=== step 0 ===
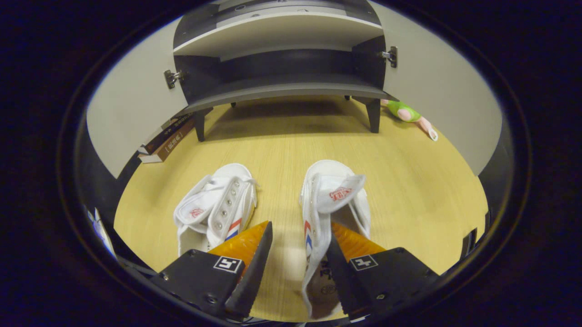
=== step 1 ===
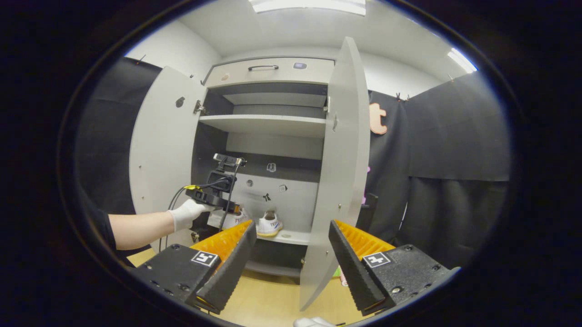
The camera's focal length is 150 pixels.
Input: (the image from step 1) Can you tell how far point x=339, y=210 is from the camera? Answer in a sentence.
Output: The image puts point x=339, y=210 at a depth of 19 cm.
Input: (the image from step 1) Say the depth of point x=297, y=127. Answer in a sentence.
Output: Point x=297, y=127 sits 52 cm from the camera.
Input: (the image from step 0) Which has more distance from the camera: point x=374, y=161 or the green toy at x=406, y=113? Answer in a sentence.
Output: Out of the green toy at x=406, y=113 and point x=374, y=161, the one further from the camera is the green toy at x=406, y=113.
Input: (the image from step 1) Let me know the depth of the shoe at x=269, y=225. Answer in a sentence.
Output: The z-distance from the camera to the shoe at x=269, y=225 is 45 cm.
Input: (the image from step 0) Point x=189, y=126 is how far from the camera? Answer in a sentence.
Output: Point x=189, y=126 appears at a camera distance of 42 cm.
